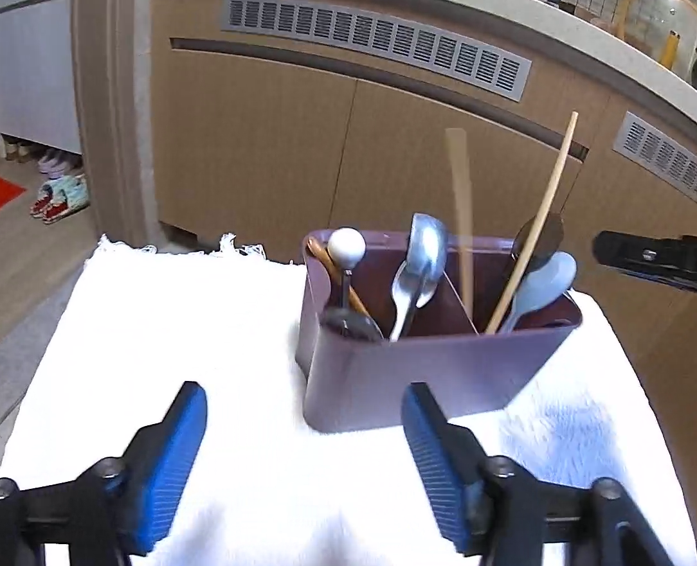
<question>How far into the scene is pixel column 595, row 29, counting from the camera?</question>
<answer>I'd estimate 0.446 metres.</answer>
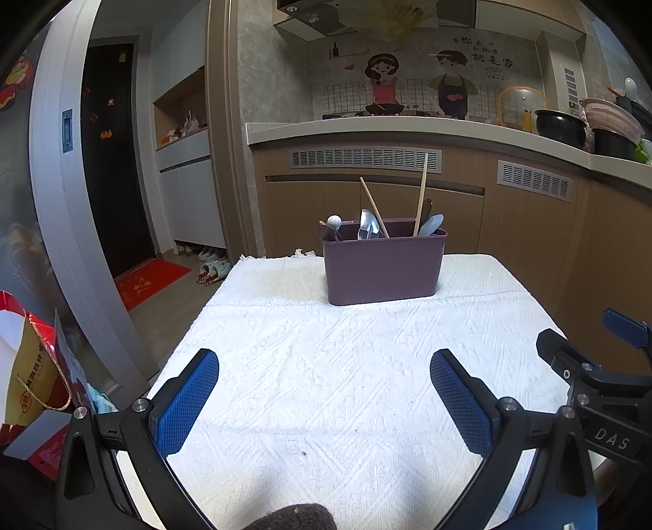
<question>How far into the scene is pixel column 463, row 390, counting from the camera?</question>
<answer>I'd estimate 0.075 metres.</answer>
